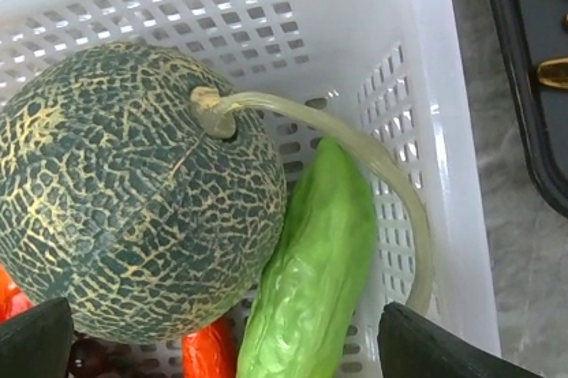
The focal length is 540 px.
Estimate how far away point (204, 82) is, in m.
0.202
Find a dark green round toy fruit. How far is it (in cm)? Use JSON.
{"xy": [115, 209], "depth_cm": 16.6}
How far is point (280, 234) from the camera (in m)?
0.235
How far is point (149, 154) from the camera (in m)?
0.168
